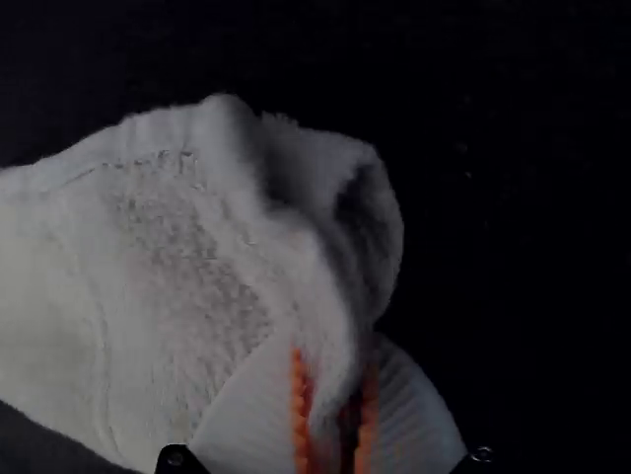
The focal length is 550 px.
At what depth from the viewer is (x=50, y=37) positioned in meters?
0.148

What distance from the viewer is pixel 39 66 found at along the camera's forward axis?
0.156 meters

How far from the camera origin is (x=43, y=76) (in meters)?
0.155

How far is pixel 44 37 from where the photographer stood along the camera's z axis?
0.150 metres
